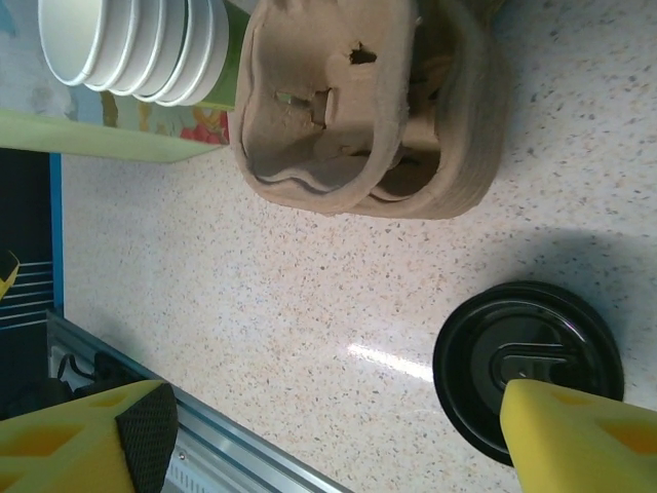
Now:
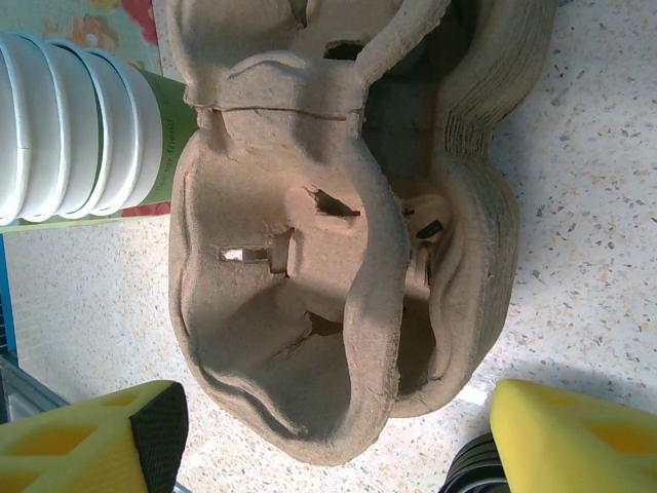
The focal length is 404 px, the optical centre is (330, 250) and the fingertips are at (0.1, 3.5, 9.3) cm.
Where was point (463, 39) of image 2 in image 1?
out of view
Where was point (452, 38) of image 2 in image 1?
out of view
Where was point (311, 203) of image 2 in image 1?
[346, 64]
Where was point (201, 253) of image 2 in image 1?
[262, 88]
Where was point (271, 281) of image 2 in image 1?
[312, 130]
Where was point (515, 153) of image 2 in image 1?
[514, 52]
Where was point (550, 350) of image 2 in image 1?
[543, 217]
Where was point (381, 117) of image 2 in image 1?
out of view
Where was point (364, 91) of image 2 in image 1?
out of view
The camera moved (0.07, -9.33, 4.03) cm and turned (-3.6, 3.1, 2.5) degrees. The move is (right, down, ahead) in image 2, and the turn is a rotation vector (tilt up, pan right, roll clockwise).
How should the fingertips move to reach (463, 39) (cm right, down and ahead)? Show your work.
Same point in image 1: out of view, so can't triangulate
Estimated depth ≈ 12.1 cm
Right of the camera = (x - centre x) · depth / focal length = (463 - 330) · 12.1 / 404 = 4.0 cm
Down from the camera = (y - centre y) · depth / focal length = (39 - 250) · 12.1 / 404 = -6.3 cm
Offset = (right, down, depth) - fingertips = (4.0, -6.3, 12.1) - (0.1, 3.5, 9.3) = (3.9, -9.8, 2.8) cm
Between the fingers? no
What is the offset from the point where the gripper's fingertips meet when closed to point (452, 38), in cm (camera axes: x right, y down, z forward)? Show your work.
Same point in image 1: out of view, so can't triangulate
Estimated depth ≈ 12.4 cm
Right of the camera = (x - centre x) · depth / focal length = (452 - 330) · 12.4 / 404 = 3.7 cm
Down from the camera = (y - centre y) · depth / focal length = (38 - 250) · 12.4 / 404 = -6.5 cm
Offset = (right, down, depth) - fingertips = (3.7, -6.5, 12.4) - (0.1, 3.5, 9.3) = (3.6, -10.0, 3.1) cm
Between the fingers? no
